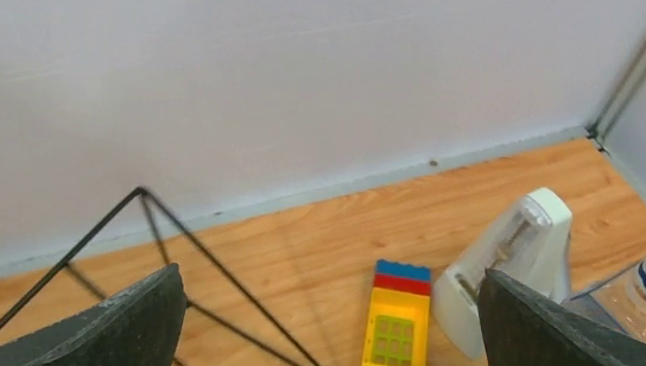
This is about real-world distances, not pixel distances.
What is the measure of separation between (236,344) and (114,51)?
1.036 ft

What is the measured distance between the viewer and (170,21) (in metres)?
0.472

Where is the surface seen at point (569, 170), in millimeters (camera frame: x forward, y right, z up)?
(753, 365, 18)

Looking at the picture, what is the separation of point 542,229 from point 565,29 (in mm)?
344

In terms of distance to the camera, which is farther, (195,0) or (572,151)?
(572,151)

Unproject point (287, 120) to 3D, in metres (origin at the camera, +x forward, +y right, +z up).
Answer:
(0.609, -0.041, 0.072)

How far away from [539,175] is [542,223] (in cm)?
33.6

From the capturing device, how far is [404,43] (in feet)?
1.919

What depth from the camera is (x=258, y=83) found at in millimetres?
556

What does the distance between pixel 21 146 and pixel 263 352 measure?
317 millimetres

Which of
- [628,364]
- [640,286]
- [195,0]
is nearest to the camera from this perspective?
[628,364]

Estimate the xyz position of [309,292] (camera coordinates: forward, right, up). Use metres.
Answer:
(0.595, -0.016, -0.129)

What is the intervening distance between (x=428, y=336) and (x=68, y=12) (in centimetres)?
45.2

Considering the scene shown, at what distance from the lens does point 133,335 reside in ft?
0.359

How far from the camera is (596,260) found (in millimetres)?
647

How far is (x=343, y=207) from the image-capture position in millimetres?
683

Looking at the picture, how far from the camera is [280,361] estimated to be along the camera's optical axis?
536 mm

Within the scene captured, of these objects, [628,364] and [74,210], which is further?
[74,210]

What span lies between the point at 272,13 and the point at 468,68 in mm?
273

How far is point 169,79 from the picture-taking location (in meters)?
0.513

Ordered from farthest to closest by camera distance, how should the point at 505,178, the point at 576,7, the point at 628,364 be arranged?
the point at 505,178 → the point at 576,7 → the point at 628,364

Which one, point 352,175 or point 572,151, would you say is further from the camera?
point 572,151

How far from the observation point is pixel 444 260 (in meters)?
0.634
